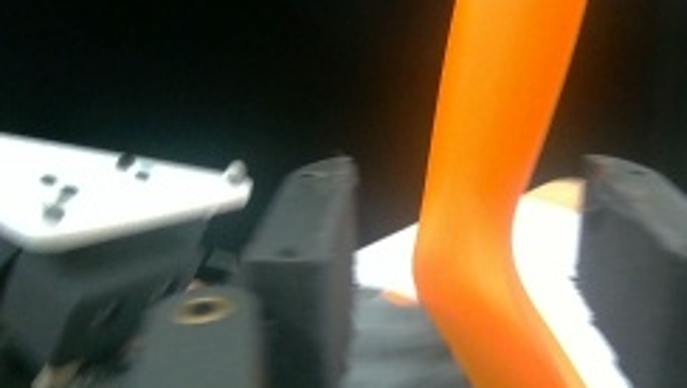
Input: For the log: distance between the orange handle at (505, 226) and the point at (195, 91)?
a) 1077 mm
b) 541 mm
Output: a)
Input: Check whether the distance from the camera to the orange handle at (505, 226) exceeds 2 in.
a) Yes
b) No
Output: a)
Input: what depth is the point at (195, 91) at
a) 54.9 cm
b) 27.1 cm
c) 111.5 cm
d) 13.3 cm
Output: c)
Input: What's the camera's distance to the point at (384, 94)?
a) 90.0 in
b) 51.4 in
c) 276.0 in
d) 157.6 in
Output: b)
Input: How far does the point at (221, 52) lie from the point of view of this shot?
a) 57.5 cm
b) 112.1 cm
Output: b)
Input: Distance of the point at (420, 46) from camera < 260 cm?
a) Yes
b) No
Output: a)
